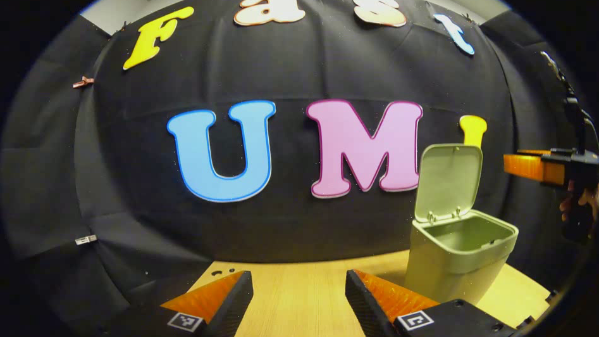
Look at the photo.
Tell me the distance from the camera to the point at (181, 135). Report lengths in meters. Leave out the unit.
Answer:
0.521
which of the wooden table @ (299, 330) and the point at (329, 242) does the camera see from farther away
Answer:
point at (329, 242)
What depth does the camera see the point at (215, 199) at (meters)? Leave out the unit.
Answer:
0.558
